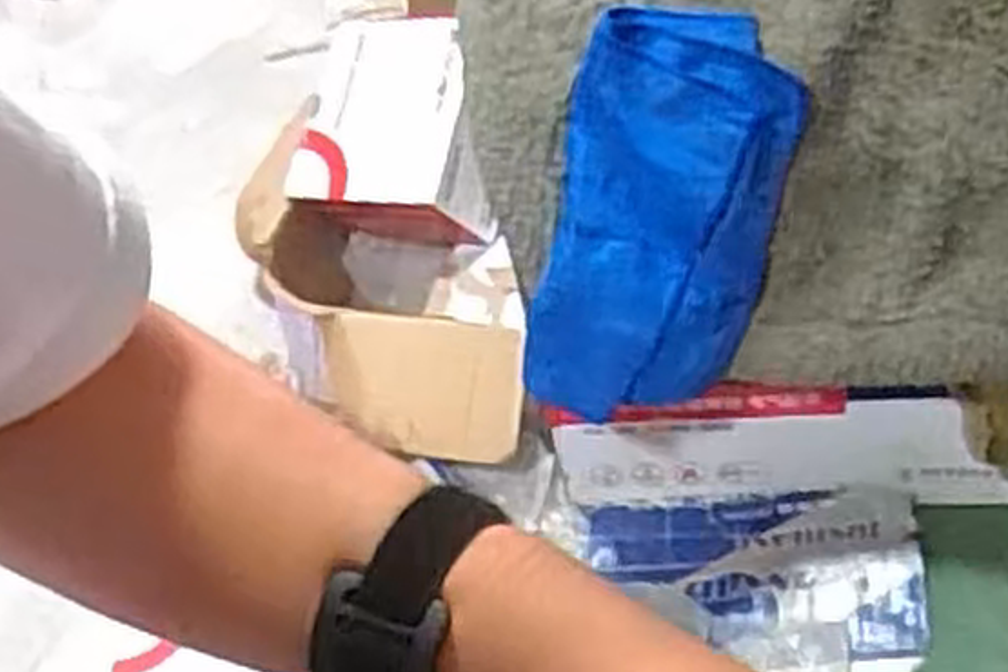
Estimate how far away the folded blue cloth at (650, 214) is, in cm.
103.5
